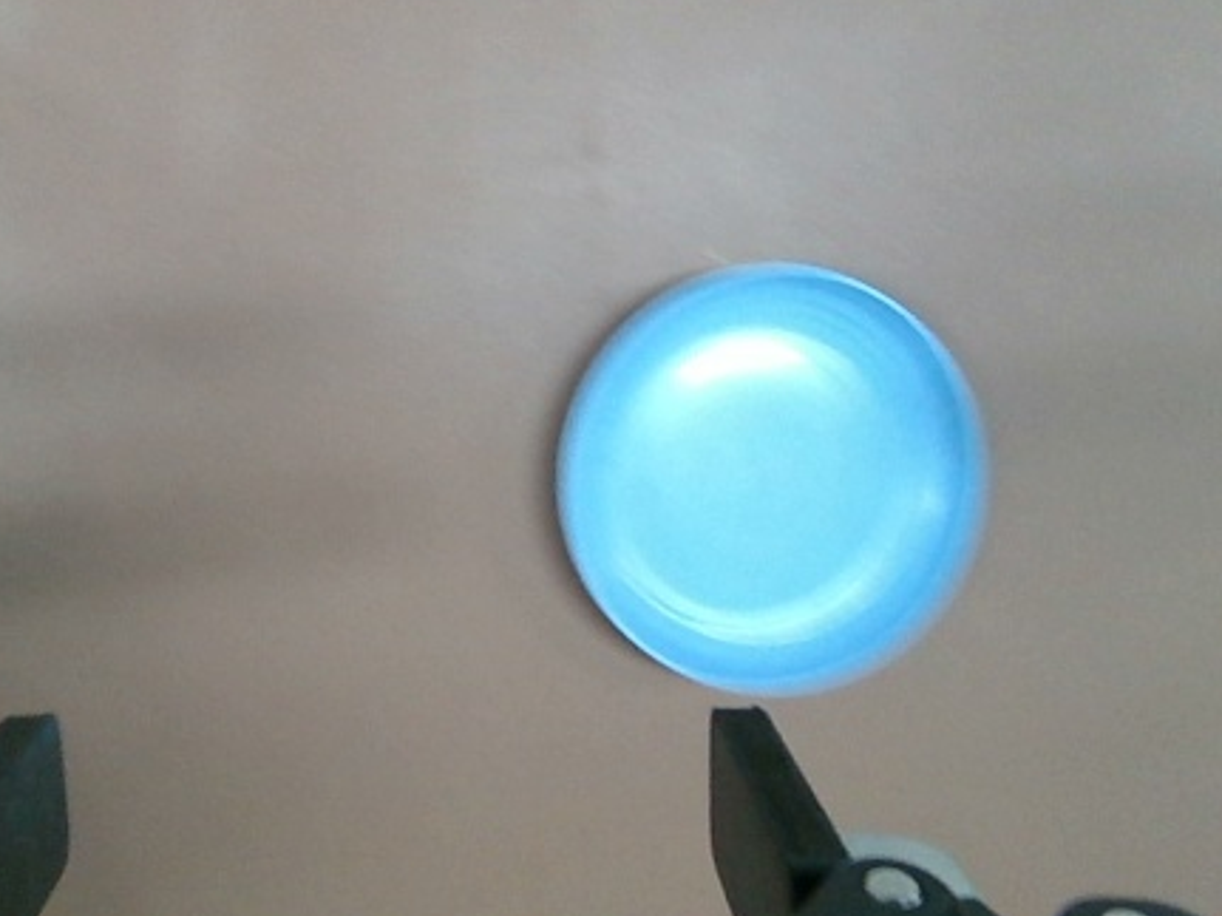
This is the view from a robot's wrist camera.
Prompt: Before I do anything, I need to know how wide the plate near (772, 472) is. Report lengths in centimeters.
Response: The width across the plate near (772, 472) works out to 20.2 cm.

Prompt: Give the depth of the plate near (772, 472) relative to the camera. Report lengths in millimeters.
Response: Measured from the camera, the plate near (772, 472) is 524 mm away.

